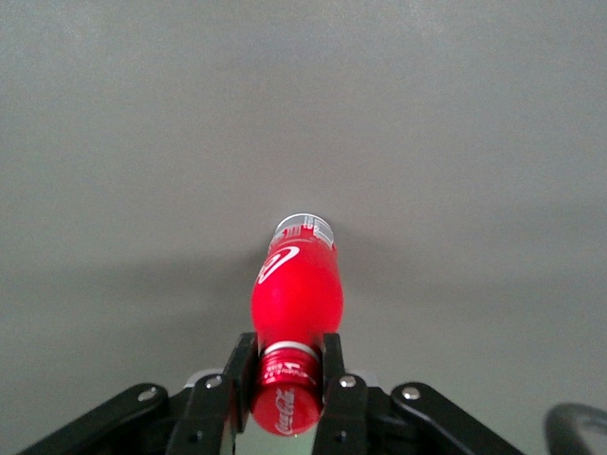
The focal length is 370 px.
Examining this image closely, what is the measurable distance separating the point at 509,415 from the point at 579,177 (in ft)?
0.788

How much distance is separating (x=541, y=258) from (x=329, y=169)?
20.2 cm

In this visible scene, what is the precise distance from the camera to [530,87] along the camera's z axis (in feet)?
0.913

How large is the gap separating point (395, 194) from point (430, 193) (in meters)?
0.029

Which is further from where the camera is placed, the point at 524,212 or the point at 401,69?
the point at 524,212

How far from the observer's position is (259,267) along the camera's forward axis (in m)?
0.309

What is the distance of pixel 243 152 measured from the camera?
0.284 meters

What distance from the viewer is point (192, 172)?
287 millimetres

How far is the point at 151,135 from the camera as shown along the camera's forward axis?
27.8 centimetres

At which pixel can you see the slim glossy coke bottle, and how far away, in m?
(295, 294), 0.164 m

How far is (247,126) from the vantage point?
0.279 m

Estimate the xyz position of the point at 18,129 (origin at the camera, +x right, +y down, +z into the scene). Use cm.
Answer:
(-21.8, -7.4, 27.3)

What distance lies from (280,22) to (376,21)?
0.069m

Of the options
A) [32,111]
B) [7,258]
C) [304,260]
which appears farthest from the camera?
[7,258]

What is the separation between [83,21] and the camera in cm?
25.5

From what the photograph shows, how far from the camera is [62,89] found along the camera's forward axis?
0.266 m

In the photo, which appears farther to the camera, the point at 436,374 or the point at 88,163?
the point at 436,374

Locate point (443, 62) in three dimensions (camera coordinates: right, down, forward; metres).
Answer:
(0.101, -0.124, 0.271)
